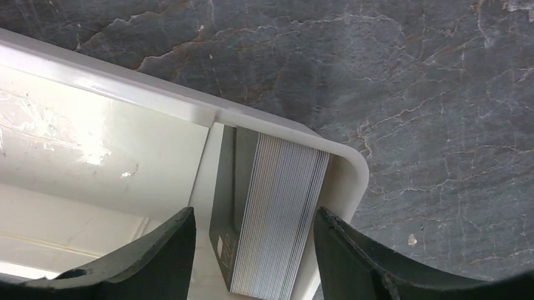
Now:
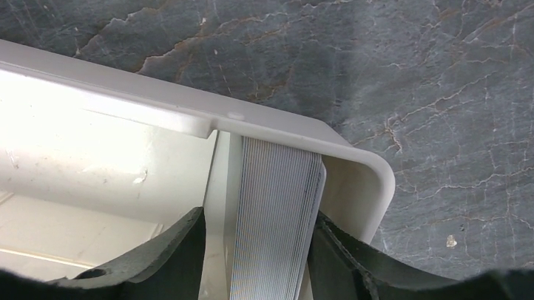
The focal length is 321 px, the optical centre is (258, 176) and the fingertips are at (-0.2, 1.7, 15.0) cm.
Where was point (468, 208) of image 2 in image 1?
[426, 209]
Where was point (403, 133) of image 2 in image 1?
[373, 139]
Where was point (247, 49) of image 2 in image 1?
[239, 56]
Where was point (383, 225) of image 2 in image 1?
[353, 224]
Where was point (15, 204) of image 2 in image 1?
out of view
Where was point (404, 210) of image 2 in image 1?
[373, 210]
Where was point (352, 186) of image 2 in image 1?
[332, 184]
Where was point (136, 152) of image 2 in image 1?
[128, 145]
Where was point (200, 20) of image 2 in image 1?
[198, 26]
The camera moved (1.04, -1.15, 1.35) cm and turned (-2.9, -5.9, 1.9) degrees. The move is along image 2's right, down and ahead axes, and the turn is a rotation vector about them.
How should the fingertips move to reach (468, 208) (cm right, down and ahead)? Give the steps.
Same point in image 1: (426, 209)
Lens distortion: small
With the camera's turn undone = (426, 209) rotated by (2.9, 5.9, -1.9) degrees = (471, 188)
Shift in y = 188 − 208 = -20 px
Pixels from centre = 188 − 176 = 12 px
Depth = (focal length × move down − pixels from centre × move ahead) ÷ shift = (321 × (-1.15) − 12 × 1.35) ÷ (-20) = (-369.15 − 16.2) ÷ (-20) = -385.35 ÷ (-20) = 19.3 cm
Right of the camera = (x − centre x) × depth ÷ focal length = (468 − 258) × 19.3 ÷ 321 = 12.6 cm
Down from the camera = (y − centre y) × depth ÷ focal length = (208 − 176) × 19.3 ÷ 321 = 1.9 cm
From the fingertips = (right, down, depth) − fingertips = (12.6, 1.9, 19.3) − (-0.2, 1.7, 15.0) = (12.8, 0.2, 4.3) cm
Between the fingers? no
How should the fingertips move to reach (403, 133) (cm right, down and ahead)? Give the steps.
Same point in image 1: (373, 139)
Lens distortion: small
With the camera's turn undone = (373, 139) rotated by (2.9, 5.9, -1.9) degrees = (411, 116)
Shift in y = 116 − 133 = -17 px
Pixels from centre = 116 − 176 = -60 px
Depth = (focal length × move down − pixels from centre × move ahead) ÷ shift = (321 × (-1.15) − (-60) × 1.35) ÷ (-17) = (-369.15 − (-81)) ÷ (-17) = -288.15 ÷ (-17) = 16.9 cm
Right of the camera = (x − centre x) × depth ÷ focal length = (403 − 258) × 16.9 ÷ 321 = 7.6 cm
Down from the camera = (y − centre y) × depth ÷ focal length = (133 − 176) × 16.9 ÷ 321 = -2.3 cm
From the fingertips = (right, down, depth) − fingertips = (7.6, -2.3, 16.9) − (-0.2, 1.7, 15.0) = (7.8, -4.0, 1.9) cm
Between the fingers? no
